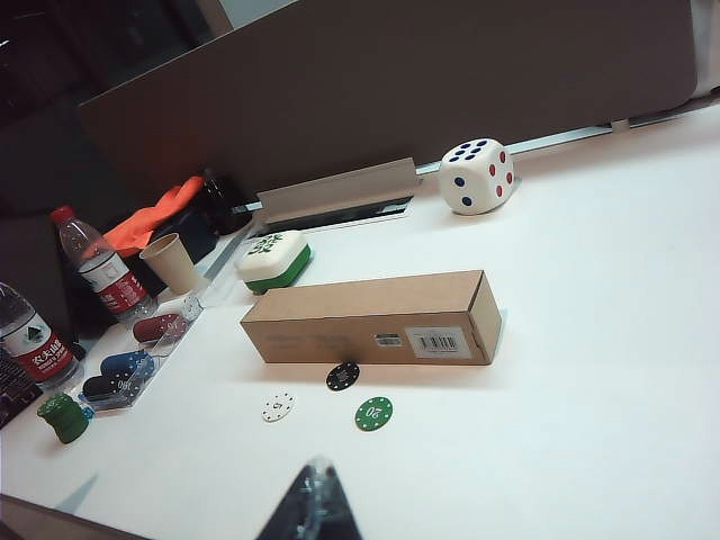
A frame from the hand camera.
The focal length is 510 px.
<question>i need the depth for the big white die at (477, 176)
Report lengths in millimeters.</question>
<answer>692 millimeters.</answer>
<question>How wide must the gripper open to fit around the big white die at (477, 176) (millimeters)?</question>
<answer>110 millimeters.</answer>
